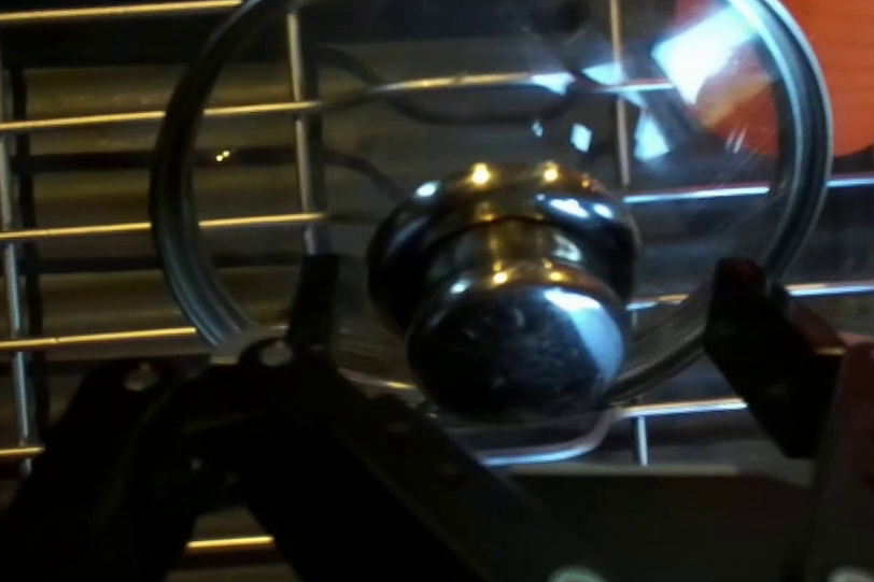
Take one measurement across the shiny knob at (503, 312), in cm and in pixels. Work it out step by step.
Actual size ≈ 5.1 cm
Edge pixels: (501, 165), (505, 419)
Apparent size = sqrt((505 - 501)^2 + (419 - 165)^2) = 254 px
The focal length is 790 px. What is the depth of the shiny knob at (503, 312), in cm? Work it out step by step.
Distance from the camera = focal length * actual size / apparent size = 790 * 5.1 / 254 = 15.9 cm
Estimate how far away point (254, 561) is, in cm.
23.9
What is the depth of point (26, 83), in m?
0.235
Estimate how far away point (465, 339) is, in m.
0.151
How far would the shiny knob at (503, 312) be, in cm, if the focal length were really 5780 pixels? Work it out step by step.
Distance from the camera = focal length * actual size / apparent size = 5780 * 5.1 / 254 = 116.1 cm
